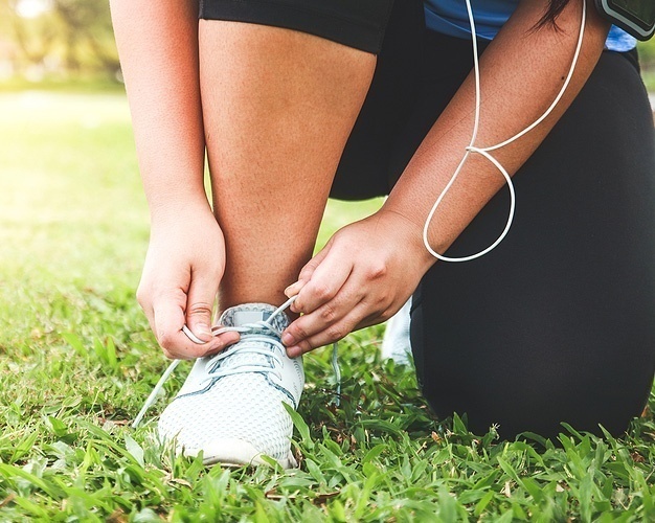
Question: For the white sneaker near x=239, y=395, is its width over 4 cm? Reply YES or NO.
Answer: YES

